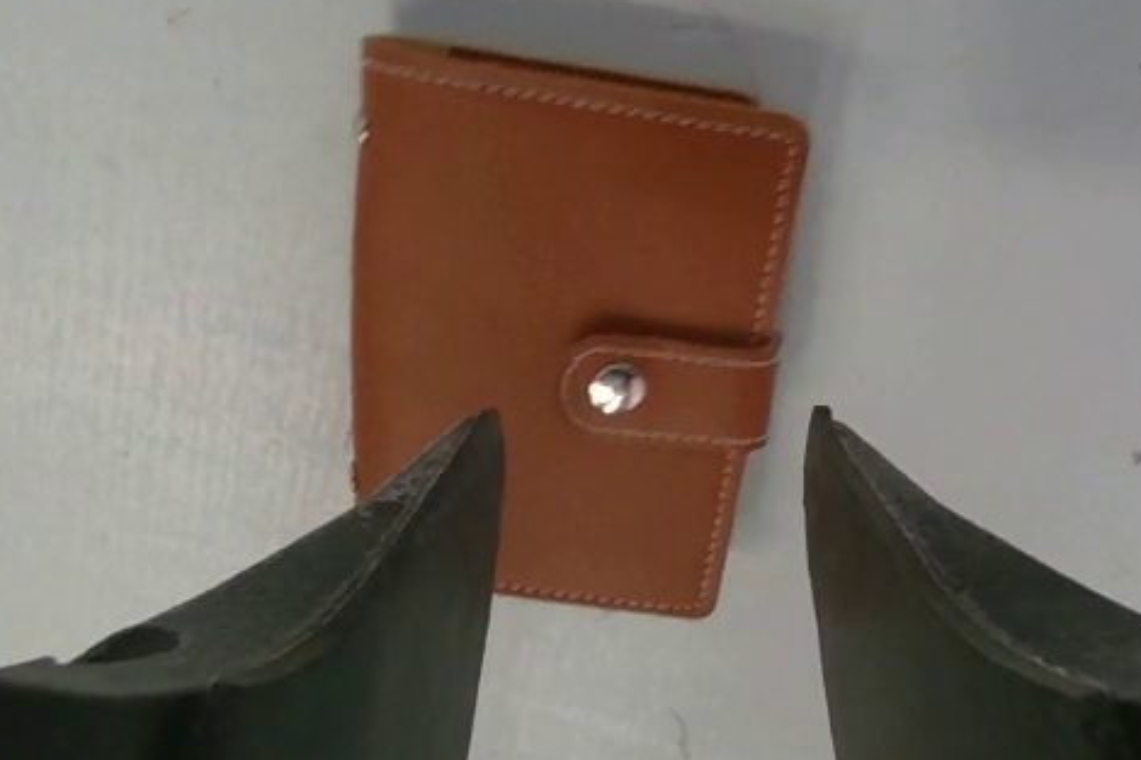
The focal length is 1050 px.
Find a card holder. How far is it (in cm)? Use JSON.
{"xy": [578, 195], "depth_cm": 18.1}
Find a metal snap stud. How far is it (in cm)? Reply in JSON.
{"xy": [620, 384], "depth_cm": 18.8}
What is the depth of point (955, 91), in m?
0.18
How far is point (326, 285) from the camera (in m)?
0.21
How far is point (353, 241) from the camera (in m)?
0.19
